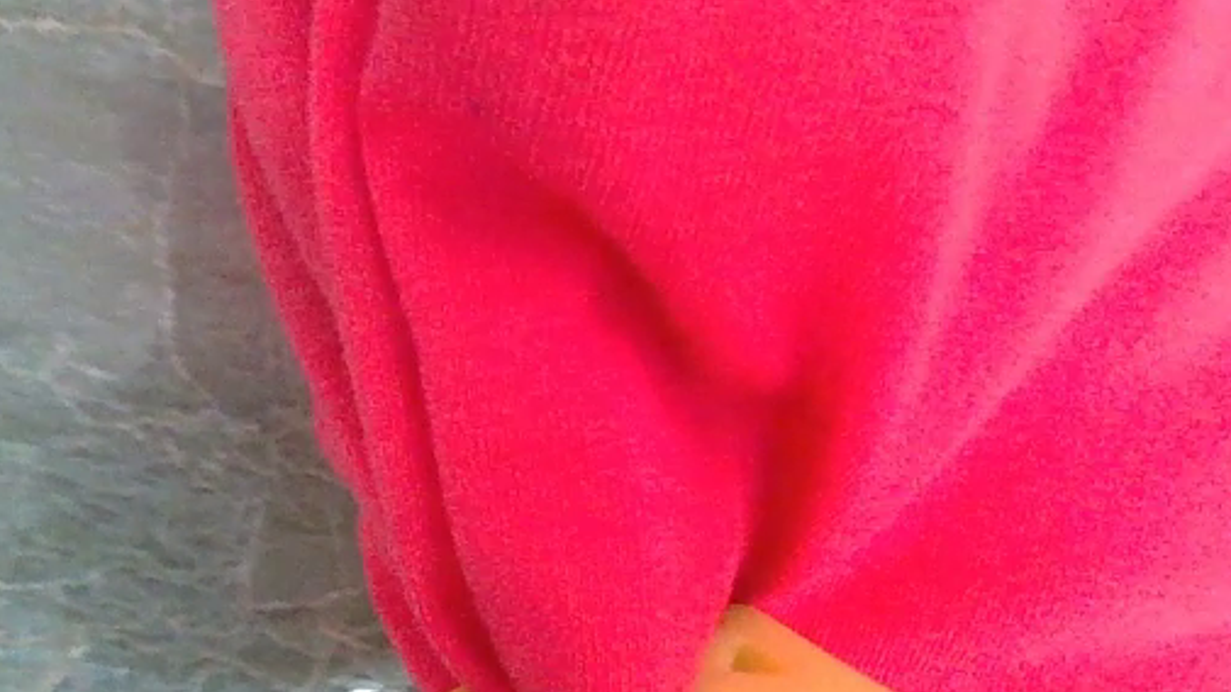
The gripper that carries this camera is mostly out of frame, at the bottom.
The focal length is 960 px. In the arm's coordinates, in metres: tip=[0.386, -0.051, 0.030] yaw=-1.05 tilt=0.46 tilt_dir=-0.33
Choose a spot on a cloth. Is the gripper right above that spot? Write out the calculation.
Cloth: pixel (827, 176)
Going straight down, the gripper lands at: (591, 614)
Gap right in the image ≈ 0.021 m
Gap up in the image ≈ 0.048 m
Image right, in the arm's axes = (cos(yaw), sin(yaw)) = (cos(-1.05), sin(-1.05)) = (0.498, -0.867)
Image up, in the arm's axes = (-sin(yaw), cos(yaw)) = (0.867, 0.498)
Move = gap right × image right + gap up × image up = 0.021 × (0.498, -0.867) + 0.048 × (0.867, 0.498) = (0.052, 0.006) m
New position = tip + move = (0.386, -0.051) + (0.052, 0.006) = (0.438, -0.045) m
Distance to move = √(0.052² + 0.006²) = 0.052 m
Lined up (within 0.02 m)? 0.052 ≥ 0.02, so no
